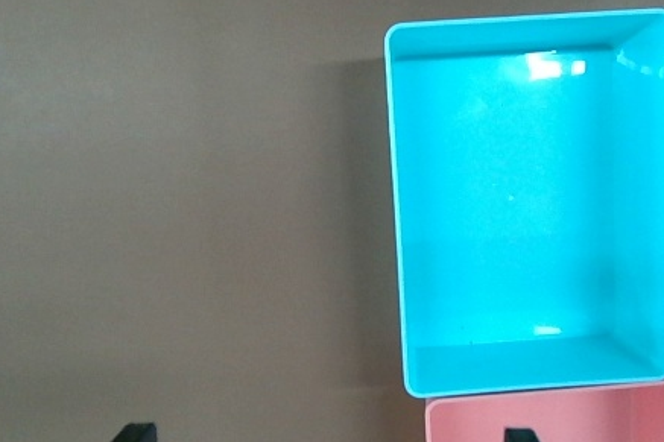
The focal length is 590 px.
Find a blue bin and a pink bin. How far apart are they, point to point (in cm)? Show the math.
Blue bin: pixel (534, 122), depth ~ 58.7 cm
Pink bin: pixel (616, 441), depth ~ 62.5 cm
Gap in the image plane ~ 34.8 cm
Depth gap = 62.5 - 58.7 = 3.8 cm
Straight-line distance = sqrt(gap in the image plane**2 + depth gap**2) = sqrt(34.8**2 + 3.8**2) = 35.0 cm
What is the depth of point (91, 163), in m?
0.584
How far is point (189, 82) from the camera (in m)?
0.577
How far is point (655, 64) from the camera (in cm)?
50.7
